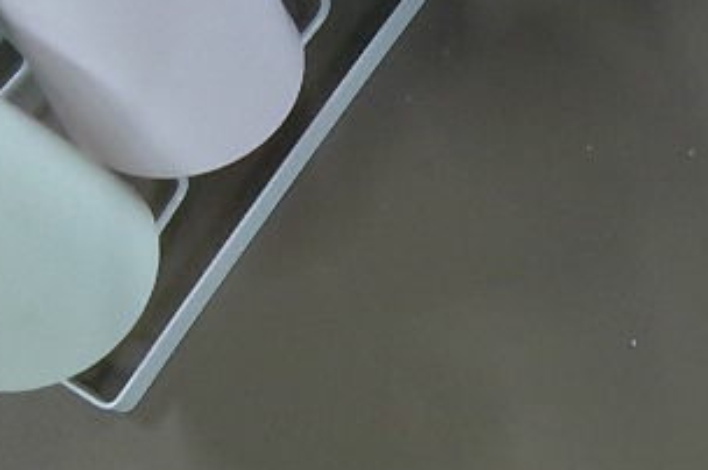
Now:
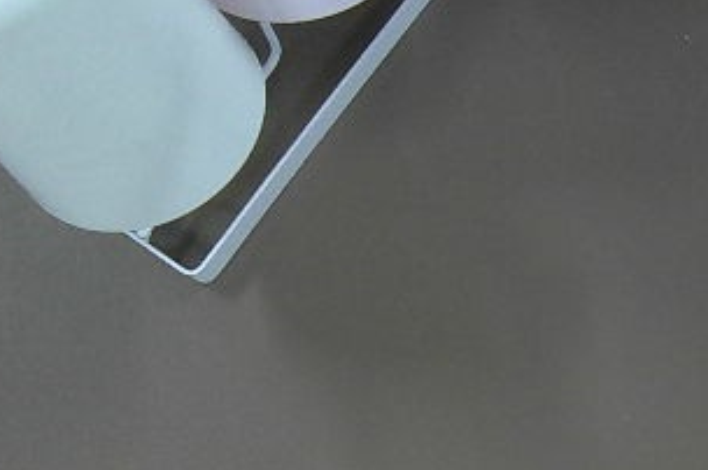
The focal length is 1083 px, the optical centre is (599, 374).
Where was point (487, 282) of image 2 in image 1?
[403, 399]
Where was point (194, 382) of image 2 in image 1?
out of view
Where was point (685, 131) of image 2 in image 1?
[591, 239]
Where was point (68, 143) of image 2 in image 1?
out of view
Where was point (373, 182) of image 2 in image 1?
[287, 305]
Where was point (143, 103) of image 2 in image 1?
[28, 278]
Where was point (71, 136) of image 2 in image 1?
out of view
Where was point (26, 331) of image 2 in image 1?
out of view
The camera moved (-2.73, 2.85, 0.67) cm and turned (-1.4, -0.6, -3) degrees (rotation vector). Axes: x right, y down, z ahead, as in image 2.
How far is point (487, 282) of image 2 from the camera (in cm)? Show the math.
Match in image 1: (403, 399)
Lens distortion: small
Without the rotation = (403, 399) rotated by (1.4, 0.6, 3) degrees = (414, 363)
Parallax in y = 363 - 282 = 81 px
Pixels from centre = 363 - 374 = -11 px
Depth = (focal length * move down - pixels from centre * move ahead) / parallax = (1083 * 2.85 - (-11) * 0.67) / 81 = (3086.55 - (-7.37)) / 81 = 3093.92 / 81 = 38.2 cm
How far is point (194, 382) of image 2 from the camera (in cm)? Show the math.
Match in image 1: out of view, so can't triangulate
Estimated depth ~ 38.3 cm
